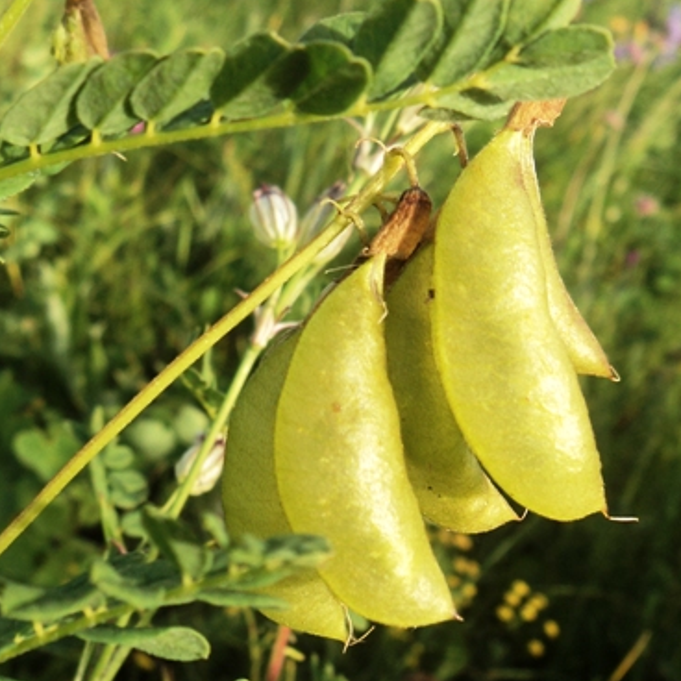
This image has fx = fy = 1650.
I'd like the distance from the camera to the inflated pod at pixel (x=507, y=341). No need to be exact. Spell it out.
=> one hundred thirteen millimetres
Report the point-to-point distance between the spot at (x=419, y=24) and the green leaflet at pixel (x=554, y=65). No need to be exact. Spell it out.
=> nine millimetres
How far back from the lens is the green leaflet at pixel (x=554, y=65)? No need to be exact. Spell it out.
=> one hundred three millimetres
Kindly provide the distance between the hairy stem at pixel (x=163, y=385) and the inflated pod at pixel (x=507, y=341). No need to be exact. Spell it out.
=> twenty-four millimetres
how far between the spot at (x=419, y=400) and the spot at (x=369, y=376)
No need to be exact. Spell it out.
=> nine millimetres
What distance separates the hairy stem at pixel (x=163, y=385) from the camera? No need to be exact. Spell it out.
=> one hundred fourteen millimetres
